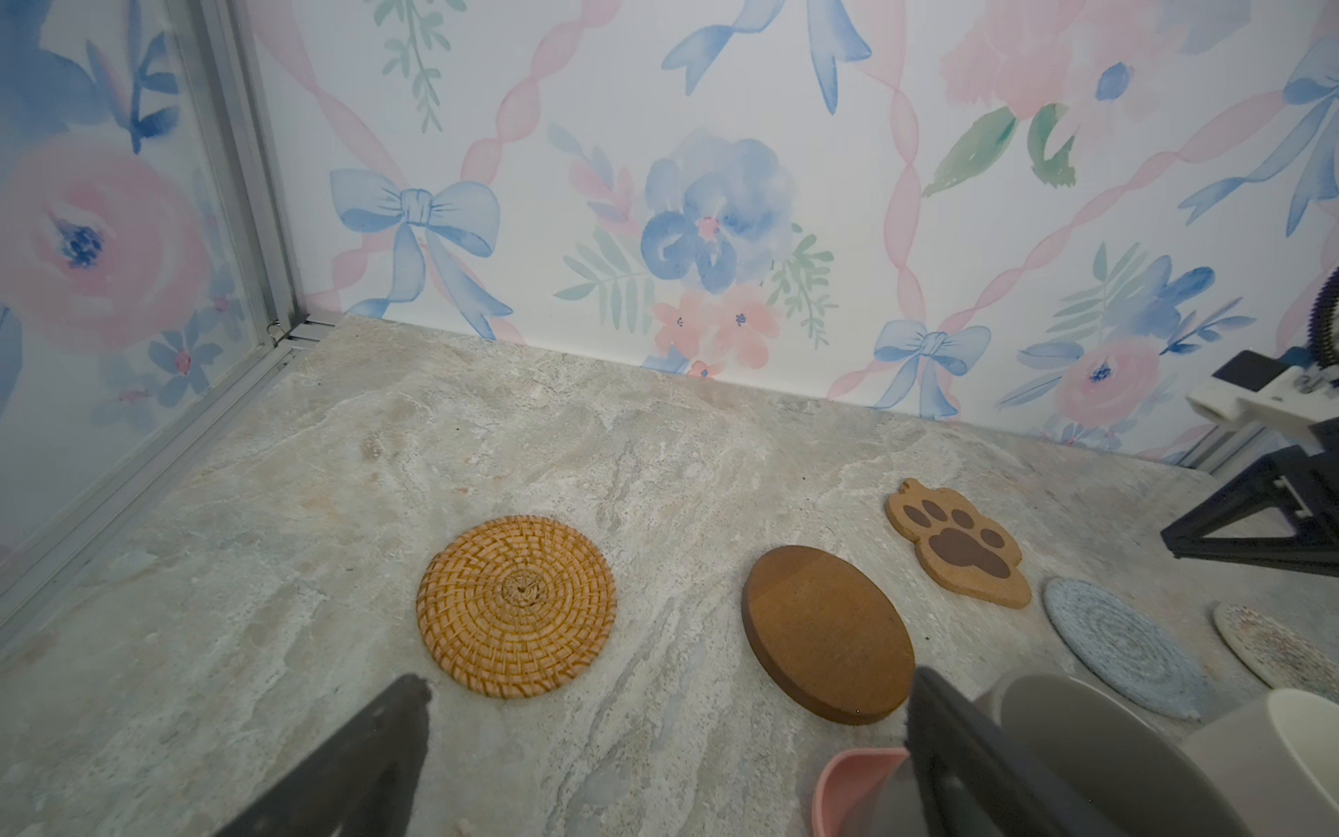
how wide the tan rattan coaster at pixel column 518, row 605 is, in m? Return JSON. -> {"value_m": 0.103}
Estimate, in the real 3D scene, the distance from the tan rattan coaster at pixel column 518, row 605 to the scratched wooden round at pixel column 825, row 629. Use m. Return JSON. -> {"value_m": 0.184}
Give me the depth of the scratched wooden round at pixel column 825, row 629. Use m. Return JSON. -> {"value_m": 0.289}
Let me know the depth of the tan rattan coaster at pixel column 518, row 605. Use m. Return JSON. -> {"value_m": 0.261}
